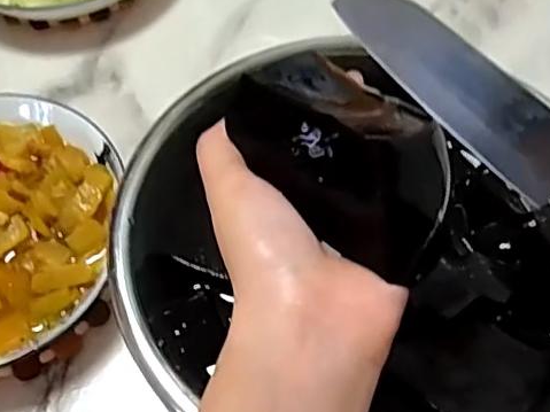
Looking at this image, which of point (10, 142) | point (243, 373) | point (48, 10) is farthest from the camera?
point (48, 10)

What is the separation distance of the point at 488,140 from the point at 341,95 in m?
0.067

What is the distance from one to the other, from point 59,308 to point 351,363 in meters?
0.220

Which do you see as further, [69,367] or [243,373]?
[69,367]

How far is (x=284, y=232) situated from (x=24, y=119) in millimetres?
291

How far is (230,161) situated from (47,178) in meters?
0.206

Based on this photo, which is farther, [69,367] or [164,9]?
[164,9]

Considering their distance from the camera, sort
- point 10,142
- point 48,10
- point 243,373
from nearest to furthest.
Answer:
1. point 243,373
2. point 10,142
3. point 48,10

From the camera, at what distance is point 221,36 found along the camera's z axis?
522 mm

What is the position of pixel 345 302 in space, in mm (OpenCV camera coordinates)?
(22, 31, 211)

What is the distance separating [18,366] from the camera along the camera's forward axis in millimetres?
369

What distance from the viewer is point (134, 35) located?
52.4 centimetres

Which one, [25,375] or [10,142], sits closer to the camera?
[25,375]

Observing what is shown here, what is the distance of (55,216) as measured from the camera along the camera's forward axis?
390mm

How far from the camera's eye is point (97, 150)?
417mm

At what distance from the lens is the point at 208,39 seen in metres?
0.520

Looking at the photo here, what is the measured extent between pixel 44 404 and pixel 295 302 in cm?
22.8

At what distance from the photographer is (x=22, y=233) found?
38.9cm

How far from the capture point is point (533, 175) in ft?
0.737

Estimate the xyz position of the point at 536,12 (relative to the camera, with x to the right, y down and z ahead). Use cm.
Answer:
(20.3, -15.2, 53.1)

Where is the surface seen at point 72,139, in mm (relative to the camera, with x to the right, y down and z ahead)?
(-137, -45, 423)

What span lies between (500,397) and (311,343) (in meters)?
0.272

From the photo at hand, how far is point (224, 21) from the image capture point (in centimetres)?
53.2
